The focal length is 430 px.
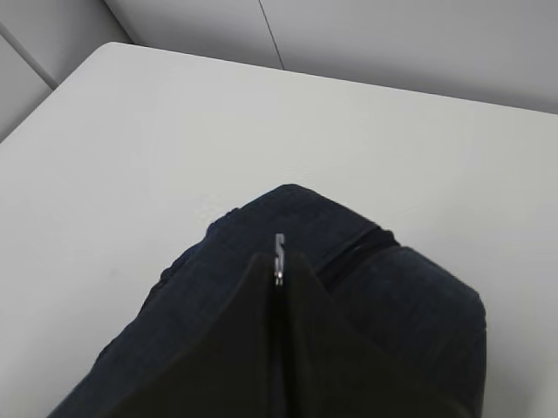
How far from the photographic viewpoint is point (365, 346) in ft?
0.247

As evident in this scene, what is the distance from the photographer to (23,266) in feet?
1.638

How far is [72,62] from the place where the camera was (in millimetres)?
761

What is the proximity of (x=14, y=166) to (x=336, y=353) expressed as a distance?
2.222 feet

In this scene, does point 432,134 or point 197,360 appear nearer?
point 197,360

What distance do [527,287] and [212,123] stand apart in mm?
385

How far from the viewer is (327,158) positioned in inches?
17.87

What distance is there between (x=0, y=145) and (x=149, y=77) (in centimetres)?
25.6

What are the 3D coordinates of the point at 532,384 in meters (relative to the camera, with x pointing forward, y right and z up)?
(0.283, 0.165, -0.126)

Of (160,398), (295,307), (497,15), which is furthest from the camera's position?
(497,15)

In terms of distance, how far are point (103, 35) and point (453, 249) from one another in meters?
0.742

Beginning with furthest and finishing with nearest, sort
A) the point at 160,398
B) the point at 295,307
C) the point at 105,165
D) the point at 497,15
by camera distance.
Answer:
the point at 105,165, the point at 497,15, the point at 295,307, the point at 160,398

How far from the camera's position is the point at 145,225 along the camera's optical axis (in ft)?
1.567

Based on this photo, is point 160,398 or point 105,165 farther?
point 105,165

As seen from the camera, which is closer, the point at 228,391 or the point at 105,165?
the point at 228,391

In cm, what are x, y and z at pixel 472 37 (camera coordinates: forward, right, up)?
(40.9, 18.1, 14.8)

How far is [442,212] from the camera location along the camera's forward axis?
1.242ft

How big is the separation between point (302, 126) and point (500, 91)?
207 mm

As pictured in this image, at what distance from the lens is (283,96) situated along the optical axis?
1.743 feet

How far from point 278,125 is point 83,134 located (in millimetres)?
299

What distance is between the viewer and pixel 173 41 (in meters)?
0.772

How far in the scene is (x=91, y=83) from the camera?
27.15 inches

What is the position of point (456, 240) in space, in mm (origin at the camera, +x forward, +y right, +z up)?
(360, 147, -40)
